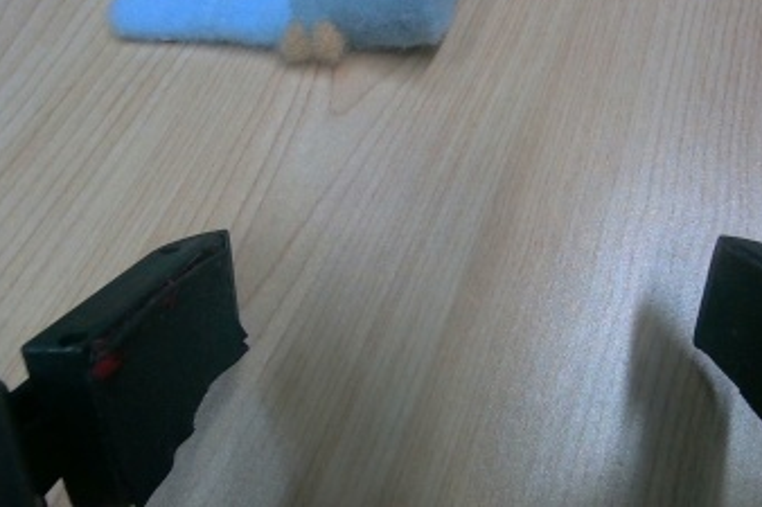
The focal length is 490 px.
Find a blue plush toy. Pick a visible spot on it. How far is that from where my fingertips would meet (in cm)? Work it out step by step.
Where the fingertips would meet: pixel (463, 269), depth ≈ 11.4 cm
Blue plush toy: pixel (309, 10), depth ≈ 13.3 cm
Forward = object depth - fingertip depth = 13.3 - 11.4 = 1.9 cm
Right of the fingertips ≈ -4.0 cm
Down from the fingertips ≈ -7.0 cm
Total distance = √(forward² + right² + down²) = √(1.9² + (-4.0)² + (-7.0)²) = 8.3 cm
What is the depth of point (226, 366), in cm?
8.5
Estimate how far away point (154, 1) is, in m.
0.146
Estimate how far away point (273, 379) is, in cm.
10.4
